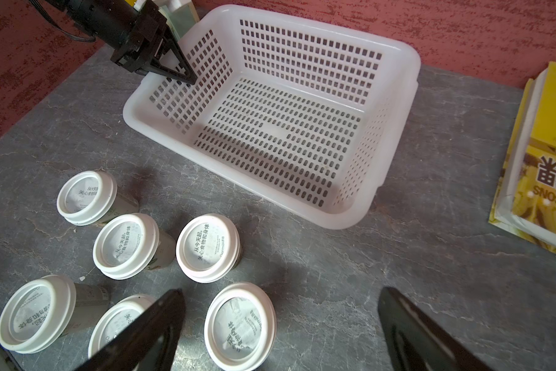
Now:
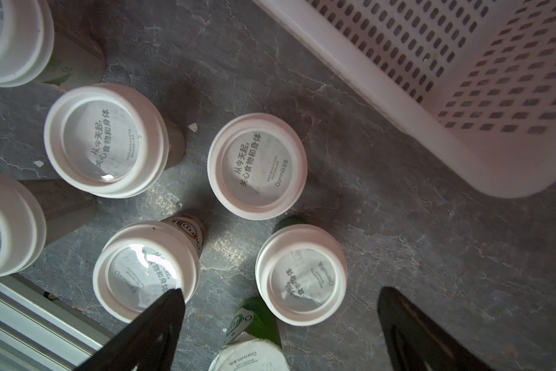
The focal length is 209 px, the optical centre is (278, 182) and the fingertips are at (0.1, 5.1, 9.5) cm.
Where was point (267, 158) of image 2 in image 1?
[213, 238]
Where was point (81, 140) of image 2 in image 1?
[111, 246]
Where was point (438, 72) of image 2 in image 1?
[332, 175]
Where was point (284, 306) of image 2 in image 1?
[224, 356]
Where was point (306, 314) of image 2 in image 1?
[242, 360]
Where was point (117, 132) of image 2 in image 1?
[132, 237]
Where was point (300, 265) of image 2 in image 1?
[239, 317]
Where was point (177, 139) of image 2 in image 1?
[170, 244]
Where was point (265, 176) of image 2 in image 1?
[213, 250]
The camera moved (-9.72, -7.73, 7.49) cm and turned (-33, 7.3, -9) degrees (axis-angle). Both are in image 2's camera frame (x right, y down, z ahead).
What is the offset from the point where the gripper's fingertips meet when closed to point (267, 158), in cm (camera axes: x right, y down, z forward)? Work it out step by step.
Same point in image 1: (213, 238)
Lens distortion: small
Corrected for the turn = (213, 238) rotated by (33, -7.3, 9) degrees = (181, 100)
Parallax in x = 181 - 267 = -86 px
Pixels from centre = 181 - 278 = -97 px
Depth = (focal length * move right - pixels from centre * move ahead) / parallax = (209 * (-9.72) - (-97) * 7.49) / (-86) = (-2031.48 - (-726.53)) / (-86) = -1304.95 / (-86) = 15.2 cm
Right of the camera = (x - centre x) * depth / focal length = (267 - 278) * 15.2 / 209 = -0.8 cm
Down from the camera = (y - centre y) * depth / focal length = (158 - 182) * 15.2 / 209 = -1.7 cm
From the fingertips = (right, down, depth) - fingertips = (-0.8, -1.7, 15.2) - (0.1, 5.1, 9.5) = (-0.9, -6.8, 5.7) cm
Would the fingertips close on that exact spot? no
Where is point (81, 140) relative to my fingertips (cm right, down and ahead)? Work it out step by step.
Same point in image 1: (111, 246)
Lens distortion: small, but non-square pixels can throw off triangulation
Depth by eye ~ 14.3 cm
Right of the camera ~ -13.5 cm
Down from the camera ~ -2.7 cm
From the fingertips = (right, down, depth) - fingertips = (-13.5, -2.7, 14.3) - (0.1, 5.1, 9.5) = (-13.6, -7.8, 4.8) cm
Would the fingertips close on that exact spot? no
